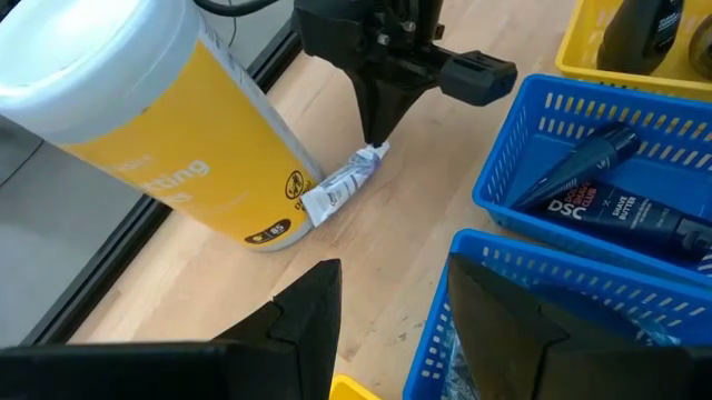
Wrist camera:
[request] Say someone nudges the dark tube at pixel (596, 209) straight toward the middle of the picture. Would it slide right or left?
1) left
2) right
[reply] 1
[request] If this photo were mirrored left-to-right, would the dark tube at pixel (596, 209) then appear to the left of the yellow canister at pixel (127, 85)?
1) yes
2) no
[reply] 1
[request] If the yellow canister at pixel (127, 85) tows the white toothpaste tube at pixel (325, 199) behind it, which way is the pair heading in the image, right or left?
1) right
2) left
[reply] 2
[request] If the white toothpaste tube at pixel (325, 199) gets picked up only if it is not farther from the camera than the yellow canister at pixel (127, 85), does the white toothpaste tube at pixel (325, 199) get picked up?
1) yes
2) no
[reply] 2
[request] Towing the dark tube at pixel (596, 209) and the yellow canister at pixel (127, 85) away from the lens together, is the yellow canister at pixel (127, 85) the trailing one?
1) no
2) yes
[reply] 2
